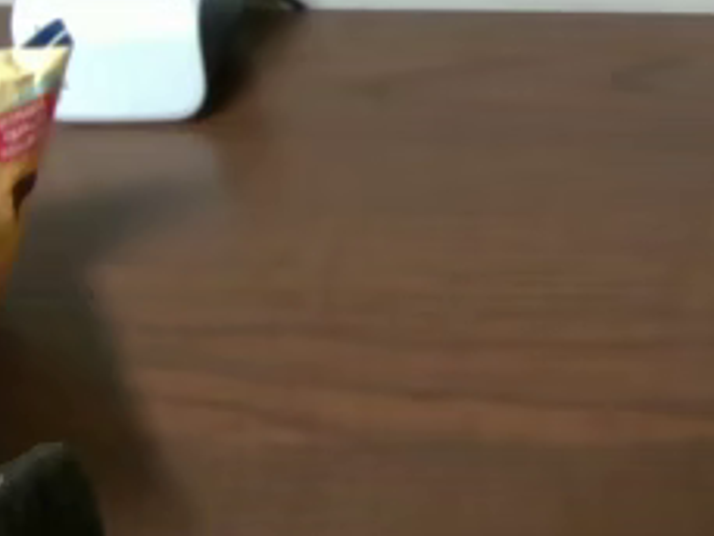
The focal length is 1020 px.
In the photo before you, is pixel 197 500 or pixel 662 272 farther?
pixel 662 272

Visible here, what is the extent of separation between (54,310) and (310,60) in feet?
0.695

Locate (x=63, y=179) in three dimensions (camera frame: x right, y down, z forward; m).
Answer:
(-0.124, -0.041, 0.485)

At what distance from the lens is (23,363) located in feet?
1.268

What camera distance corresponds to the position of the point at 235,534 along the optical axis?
309 millimetres

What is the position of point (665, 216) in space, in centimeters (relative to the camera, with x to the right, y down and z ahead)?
(12.5, -2.0, 40.0)

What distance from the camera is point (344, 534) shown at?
30.3 cm

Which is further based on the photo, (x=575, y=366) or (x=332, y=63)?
(x=332, y=63)

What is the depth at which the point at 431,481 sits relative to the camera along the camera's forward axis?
31.1 centimetres

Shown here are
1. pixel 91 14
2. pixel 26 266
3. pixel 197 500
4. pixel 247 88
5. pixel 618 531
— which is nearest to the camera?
pixel 618 531

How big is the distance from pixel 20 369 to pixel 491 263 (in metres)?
0.166

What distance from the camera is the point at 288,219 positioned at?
0.436 metres

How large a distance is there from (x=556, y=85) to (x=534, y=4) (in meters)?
0.099

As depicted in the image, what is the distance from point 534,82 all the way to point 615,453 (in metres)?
0.253

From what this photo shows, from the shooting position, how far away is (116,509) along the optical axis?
325 mm

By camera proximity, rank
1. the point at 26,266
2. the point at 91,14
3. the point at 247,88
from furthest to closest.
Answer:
the point at 247,88 > the point at 91,14 > the point at 26,266

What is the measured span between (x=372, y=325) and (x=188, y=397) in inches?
2.55

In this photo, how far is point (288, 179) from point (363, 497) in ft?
0.611

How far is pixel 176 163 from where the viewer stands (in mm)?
484

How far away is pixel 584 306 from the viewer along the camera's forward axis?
1.192 ft

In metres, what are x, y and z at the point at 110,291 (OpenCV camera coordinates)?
(-0.088, 0.007, 0.413)

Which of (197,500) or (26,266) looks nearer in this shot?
(197,500)

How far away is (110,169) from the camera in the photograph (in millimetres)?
488
